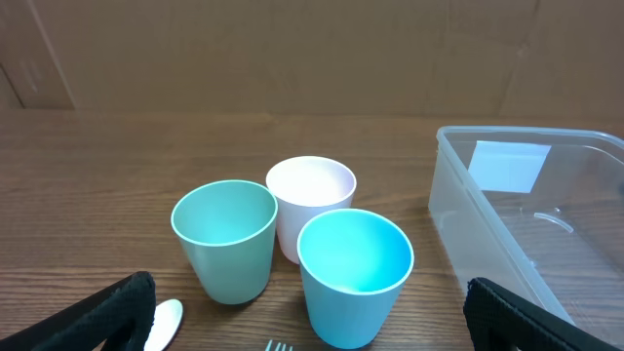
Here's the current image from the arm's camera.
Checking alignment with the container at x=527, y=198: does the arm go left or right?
Right
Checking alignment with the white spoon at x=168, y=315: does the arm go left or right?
Left
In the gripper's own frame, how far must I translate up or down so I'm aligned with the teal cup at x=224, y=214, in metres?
Down by 0.082 metres
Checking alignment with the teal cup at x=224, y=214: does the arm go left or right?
Left
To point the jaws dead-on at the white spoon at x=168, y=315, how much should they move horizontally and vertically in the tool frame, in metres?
Left by 0.114 metres, then down by 0.136 metres
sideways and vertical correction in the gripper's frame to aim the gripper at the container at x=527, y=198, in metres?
Right by 0.255 metres, then down by 0.114 metres
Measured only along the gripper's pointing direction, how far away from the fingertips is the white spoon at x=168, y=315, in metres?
About 0.104 metres
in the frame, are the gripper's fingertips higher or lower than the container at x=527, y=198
Lower
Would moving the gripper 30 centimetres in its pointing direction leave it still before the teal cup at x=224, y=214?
No
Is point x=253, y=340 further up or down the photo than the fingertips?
Down
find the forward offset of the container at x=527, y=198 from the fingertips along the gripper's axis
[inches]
About 9.9 inches
